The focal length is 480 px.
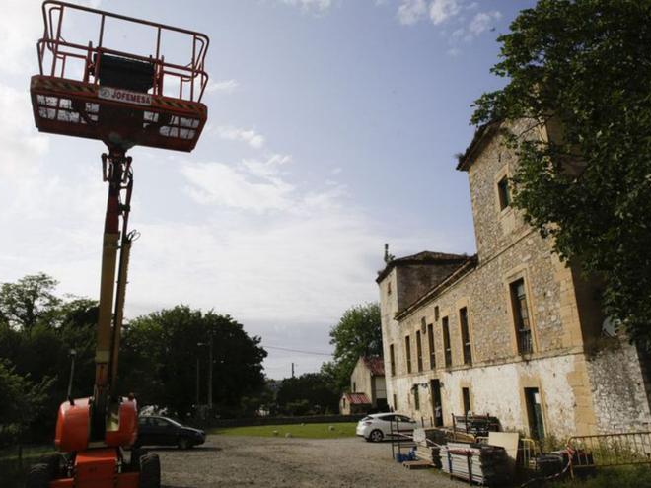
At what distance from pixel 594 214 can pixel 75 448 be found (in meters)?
8.66

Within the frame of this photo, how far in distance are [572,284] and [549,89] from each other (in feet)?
16.4

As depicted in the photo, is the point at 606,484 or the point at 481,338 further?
the point at 481,338

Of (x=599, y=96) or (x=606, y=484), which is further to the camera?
(x=606, y=484)

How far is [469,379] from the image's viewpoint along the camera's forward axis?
17755 mm

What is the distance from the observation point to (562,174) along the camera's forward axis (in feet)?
26.2

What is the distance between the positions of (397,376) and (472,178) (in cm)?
1486

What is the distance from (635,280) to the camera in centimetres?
659

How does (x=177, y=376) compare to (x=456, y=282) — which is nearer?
(x=456, y=282)

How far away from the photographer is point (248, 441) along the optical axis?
22612 millimetres

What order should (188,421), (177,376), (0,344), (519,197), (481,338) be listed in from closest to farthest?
(519,197) < (481,338) < (0,344) < (188,421) < (177,376)

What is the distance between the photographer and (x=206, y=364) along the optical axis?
140 ft

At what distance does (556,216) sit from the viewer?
25.0 ft

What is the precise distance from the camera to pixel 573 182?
768cm

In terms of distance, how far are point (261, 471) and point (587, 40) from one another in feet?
40.3

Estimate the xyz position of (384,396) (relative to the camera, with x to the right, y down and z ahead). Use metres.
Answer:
(5.11, 13.38, 41.83)

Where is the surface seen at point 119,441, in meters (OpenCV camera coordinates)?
(-3.35, 3.21, 7.69)

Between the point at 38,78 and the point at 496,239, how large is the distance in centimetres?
1313

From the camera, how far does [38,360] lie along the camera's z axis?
86.8ft

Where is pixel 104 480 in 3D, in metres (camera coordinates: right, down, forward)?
(-3.26, 3.49, 6.96)

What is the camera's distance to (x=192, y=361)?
42.5 meters

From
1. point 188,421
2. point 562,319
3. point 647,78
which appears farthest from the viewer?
point 188,421

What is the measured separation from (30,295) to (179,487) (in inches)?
1591
